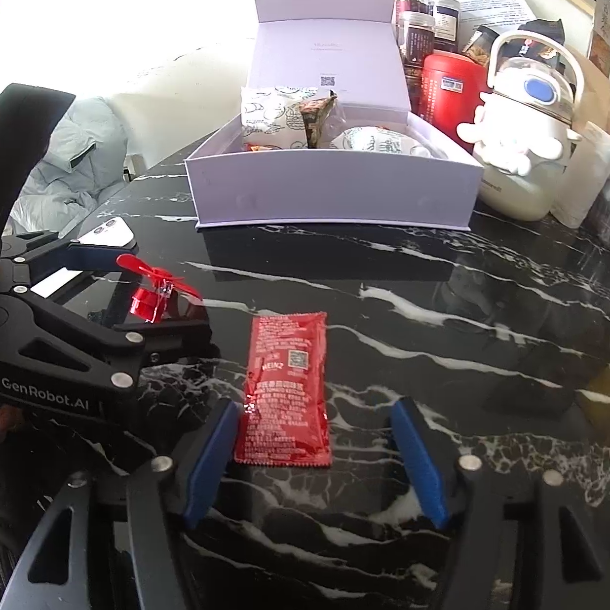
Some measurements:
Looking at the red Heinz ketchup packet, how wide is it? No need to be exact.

About 0.04 m

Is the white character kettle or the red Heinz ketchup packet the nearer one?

The red Heinz ketchup packet

